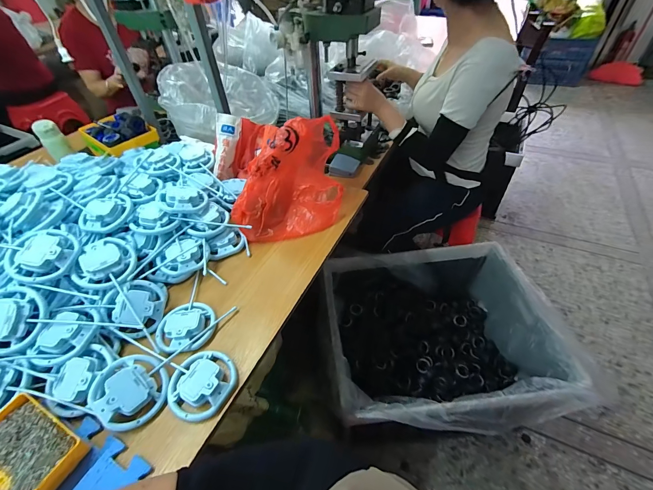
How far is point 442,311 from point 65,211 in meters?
1.225

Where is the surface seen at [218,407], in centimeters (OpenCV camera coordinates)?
(-16.7, 25.1, 47.1)

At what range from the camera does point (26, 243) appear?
0.540 m

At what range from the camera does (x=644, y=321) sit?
4.733ft

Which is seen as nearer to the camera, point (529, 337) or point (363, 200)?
point (363, 200)

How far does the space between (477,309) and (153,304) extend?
3.840 feet

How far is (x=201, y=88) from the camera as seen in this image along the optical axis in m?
1.049

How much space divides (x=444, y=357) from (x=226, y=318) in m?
0.856

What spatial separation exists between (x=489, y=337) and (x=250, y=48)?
67.49 inches

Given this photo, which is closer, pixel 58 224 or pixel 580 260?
pixel 58 224

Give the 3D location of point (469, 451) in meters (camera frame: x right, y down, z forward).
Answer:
(0.516, 0.743, 1.099)

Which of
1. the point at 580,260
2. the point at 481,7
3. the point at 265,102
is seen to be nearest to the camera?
the point at 481,7

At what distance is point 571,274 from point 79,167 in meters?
2.169

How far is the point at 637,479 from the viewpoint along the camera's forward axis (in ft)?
3.492

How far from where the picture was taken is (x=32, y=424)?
445 mm

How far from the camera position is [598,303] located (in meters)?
1.543

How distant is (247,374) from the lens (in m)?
0.513

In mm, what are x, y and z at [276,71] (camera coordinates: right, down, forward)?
(-209, -717, 1262)

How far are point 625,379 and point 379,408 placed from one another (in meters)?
1.256

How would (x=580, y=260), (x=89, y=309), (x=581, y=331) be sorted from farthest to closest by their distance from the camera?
1. (x=580, y=260)
2. (x=581, y=331)
3. (x=89, y=309)

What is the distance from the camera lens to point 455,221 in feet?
3.719

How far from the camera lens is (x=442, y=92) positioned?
2.930 feet

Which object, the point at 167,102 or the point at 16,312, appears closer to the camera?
the point at 16,312
